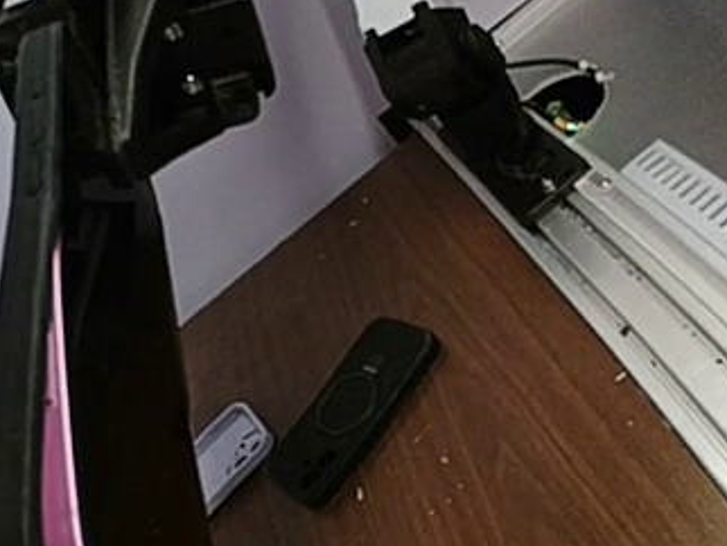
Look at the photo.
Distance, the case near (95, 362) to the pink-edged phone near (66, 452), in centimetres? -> 3.4
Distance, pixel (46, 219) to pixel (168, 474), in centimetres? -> 6.1
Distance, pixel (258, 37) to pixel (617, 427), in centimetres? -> 28.0
